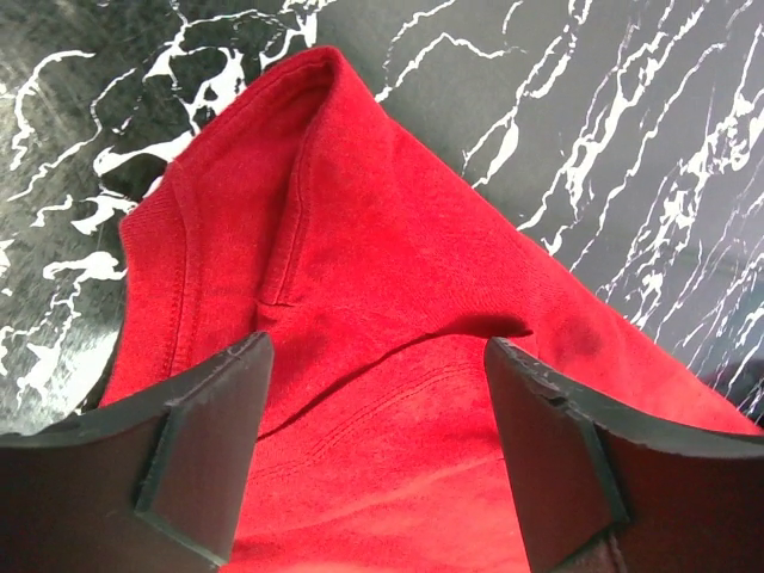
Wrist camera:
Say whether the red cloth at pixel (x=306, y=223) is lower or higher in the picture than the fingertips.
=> In the picture, the red cloth at pixel (x=306, y=223) appears higher than the fingertips.
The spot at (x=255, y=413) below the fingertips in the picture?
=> Yes.
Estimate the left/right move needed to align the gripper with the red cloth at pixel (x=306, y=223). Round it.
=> I'd say 3 centimeters left.
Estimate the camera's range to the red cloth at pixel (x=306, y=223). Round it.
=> It's roughly 17 centimeters from the lens.
